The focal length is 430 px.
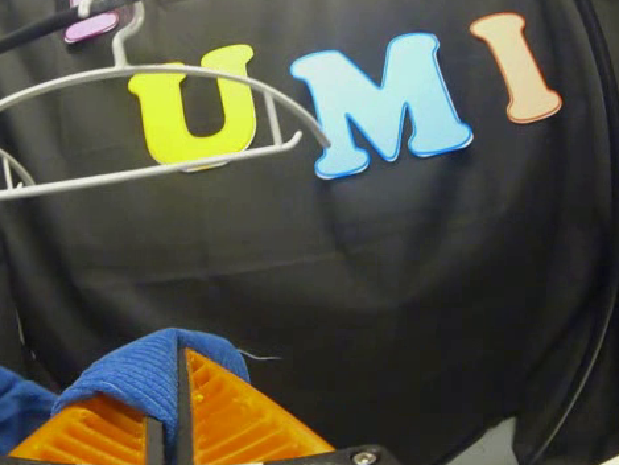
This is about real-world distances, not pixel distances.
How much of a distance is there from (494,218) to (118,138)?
3.179 feet

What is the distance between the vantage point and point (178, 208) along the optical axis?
0.954 m

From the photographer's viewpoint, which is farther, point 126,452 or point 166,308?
point 166,308

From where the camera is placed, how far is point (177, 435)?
3.93 inches

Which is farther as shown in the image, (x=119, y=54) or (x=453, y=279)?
(x=453, y=279)

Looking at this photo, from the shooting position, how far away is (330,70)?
3.025 ft

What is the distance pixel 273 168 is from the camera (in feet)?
3.070

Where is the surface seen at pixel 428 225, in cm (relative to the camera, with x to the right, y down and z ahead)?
(26.6, -0.9, 91.8)

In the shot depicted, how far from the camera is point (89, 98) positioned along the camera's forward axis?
3.226 feet

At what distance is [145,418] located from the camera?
105mm

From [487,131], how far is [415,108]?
0.187 meters

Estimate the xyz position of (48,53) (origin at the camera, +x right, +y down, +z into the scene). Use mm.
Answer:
(-753, -597, 964)

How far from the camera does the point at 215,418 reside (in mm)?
110

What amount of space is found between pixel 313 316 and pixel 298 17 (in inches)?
31.72

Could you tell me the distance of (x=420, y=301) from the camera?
3.067ft

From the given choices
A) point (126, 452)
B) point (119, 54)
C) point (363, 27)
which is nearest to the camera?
point (126, 452)

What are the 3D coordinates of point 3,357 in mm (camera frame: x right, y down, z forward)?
(-805, 454, 923)

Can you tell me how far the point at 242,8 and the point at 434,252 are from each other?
0.829m

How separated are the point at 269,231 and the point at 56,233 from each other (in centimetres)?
58.2

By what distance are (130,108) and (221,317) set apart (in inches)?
25.83

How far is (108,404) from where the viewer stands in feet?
0.360

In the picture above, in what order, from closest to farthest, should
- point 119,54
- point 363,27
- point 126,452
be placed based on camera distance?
point 126,452, point 119,54, point 363,27

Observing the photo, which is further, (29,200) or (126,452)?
(29,200)
